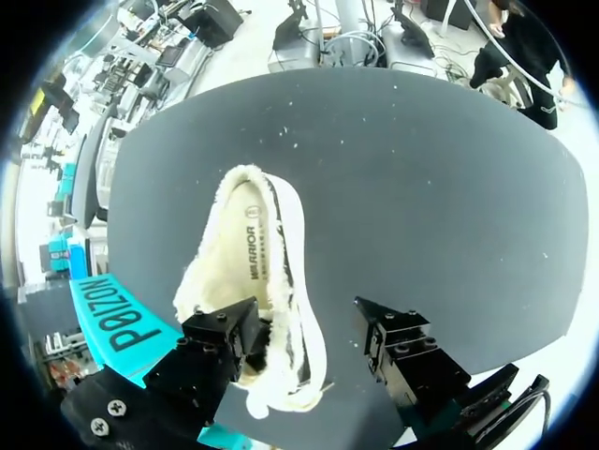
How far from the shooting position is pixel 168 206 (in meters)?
0.25

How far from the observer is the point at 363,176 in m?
0.18

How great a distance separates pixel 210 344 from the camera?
0.224 feet

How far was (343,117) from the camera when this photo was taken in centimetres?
18.1

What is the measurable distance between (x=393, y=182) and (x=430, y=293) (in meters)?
0.12

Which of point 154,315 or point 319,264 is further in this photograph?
point 154,315

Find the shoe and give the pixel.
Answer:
[249, 253]

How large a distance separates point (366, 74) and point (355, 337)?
298 millimetres

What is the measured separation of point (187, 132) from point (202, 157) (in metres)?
0.07

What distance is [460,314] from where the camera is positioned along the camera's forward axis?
152 mm

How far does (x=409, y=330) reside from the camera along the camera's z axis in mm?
73

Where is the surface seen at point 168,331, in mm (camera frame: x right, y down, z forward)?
(-240, 170, 244)

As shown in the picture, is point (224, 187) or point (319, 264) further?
point (319, 264)

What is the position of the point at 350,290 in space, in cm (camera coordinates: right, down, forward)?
(4.1, 5.6, 18.4)

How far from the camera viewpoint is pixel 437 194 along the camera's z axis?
0.16 metres

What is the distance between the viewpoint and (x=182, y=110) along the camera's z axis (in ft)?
0.81

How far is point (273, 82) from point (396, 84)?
0.15 meters

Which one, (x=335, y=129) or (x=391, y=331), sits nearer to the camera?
(x=391, y=331)
